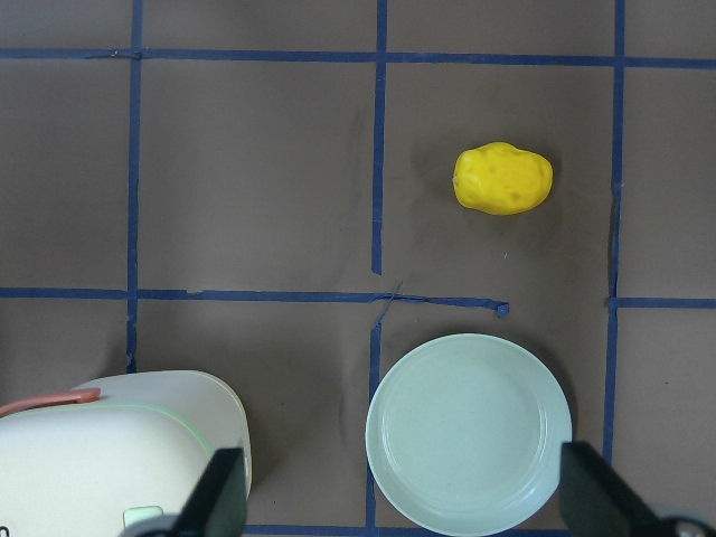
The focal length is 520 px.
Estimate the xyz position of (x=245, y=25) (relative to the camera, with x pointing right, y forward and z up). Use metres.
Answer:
(-0.118, 0.512, 0.238)

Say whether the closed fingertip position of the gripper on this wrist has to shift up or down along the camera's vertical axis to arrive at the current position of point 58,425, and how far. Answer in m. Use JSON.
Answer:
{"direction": "down", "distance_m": 0.049}

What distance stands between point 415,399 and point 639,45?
417 mm

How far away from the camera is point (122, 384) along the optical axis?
434 mm

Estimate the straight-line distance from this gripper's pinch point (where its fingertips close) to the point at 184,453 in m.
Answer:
0.247

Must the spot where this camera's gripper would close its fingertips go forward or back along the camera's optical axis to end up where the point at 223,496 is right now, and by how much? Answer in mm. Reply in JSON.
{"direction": "back", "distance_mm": 37}

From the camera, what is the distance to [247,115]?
1.688 feet

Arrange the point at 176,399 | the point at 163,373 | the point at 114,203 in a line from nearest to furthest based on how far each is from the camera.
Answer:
the point at 176,399 → the point at 163,373 → the point at 114,203

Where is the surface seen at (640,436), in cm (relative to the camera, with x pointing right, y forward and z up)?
(28.0, 52.3, -17.5)

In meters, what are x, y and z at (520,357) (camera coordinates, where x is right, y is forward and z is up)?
(0.152, 0.505, -0.090)

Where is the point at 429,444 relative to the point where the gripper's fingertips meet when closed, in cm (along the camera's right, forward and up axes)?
(5.3, 35.4, -11.8)

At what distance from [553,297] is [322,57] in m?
0.332

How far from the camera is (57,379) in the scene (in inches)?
20.60

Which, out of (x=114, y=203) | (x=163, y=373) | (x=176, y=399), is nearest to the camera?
(x=176, y=399)

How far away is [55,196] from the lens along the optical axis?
20.34 inches

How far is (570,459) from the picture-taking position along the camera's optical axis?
0.139m

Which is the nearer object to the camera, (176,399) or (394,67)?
(176,399)

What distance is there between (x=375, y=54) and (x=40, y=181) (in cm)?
35.8

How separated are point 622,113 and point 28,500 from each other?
0.598 metres

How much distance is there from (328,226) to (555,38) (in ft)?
0.961

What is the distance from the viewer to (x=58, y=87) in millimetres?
513

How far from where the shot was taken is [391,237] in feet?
1.701

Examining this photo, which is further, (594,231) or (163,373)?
(594,231)

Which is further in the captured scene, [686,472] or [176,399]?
[686,472]

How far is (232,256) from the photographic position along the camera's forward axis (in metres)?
0.519

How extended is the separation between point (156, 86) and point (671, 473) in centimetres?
65.1

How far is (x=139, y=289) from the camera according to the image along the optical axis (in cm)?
52.0
